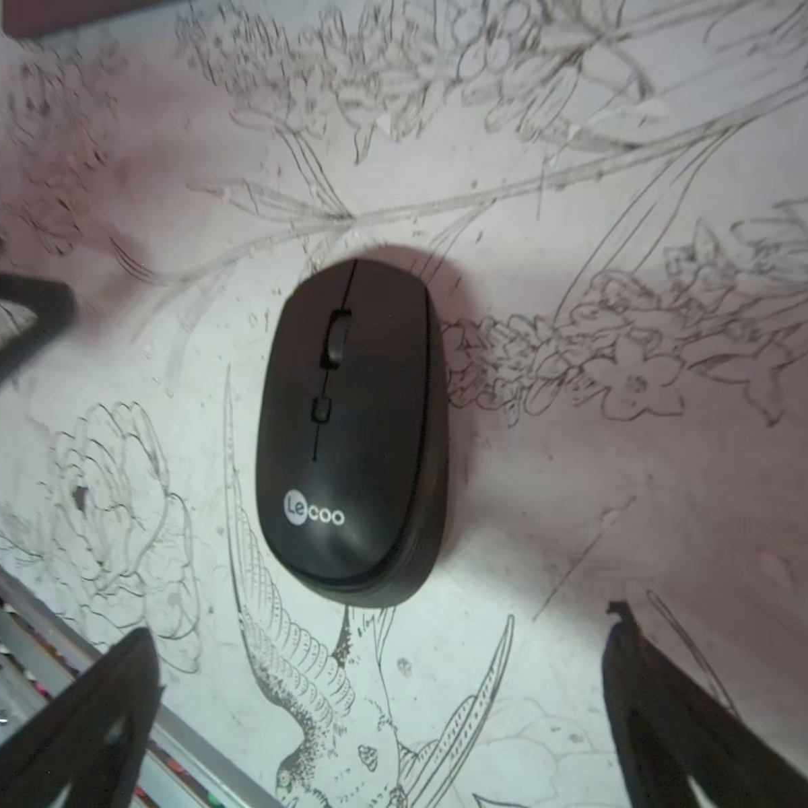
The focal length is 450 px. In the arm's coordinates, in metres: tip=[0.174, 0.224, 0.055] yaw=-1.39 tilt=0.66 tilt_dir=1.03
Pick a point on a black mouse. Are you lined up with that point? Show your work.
Black mouse: at (351, 458)
Where the gripper would land if it went straight down: (462, 568)
Error right in the picture ~ -0.021 m
Error up in the picture ~ 0.034 m
Picture right, in the arm's axes = (cos(yaw), sin(yaw)) = (cos(-1.39), sin(-1.39)) = (0.180, -0.984)
Picture up, in the arm's axes = (-sin(yaw), cos(yaw)) = (0.984, 0.180)
Move = error right * picture right + error up * picture up = -0.021 * (0.180, -0.984) + 0.034 * (0.984, 0.180) = (0.030, 0.027) m
Target = tip + move = (0.174, 0.224) + (0.030, 0.027) = (0.204, 0.251) m
Distance to move = sqrt(0.030**2 + 0.027**2) = 0.040 m
Lined up (within 0.02 m)? 0.040 >= 0.02, so no
